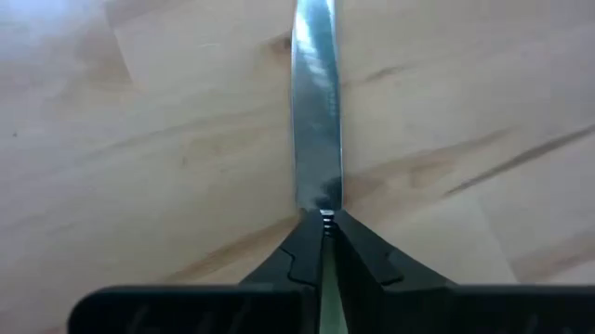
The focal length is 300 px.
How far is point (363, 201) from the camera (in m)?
0.119
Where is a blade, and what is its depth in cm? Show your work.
Pixel: (314, 72)
Edge pixels: (291, 105), (338, 103)
Apparent size = √((338 - 291)² + (105 - 103)²) = 47 px
Actual size ≈ 1.9 cm
Depth = focal length × actual size / apparent size = 300 × 1.9 / 47 = 12.1 cm
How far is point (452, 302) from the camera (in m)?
0.036
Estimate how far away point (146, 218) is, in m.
0.119
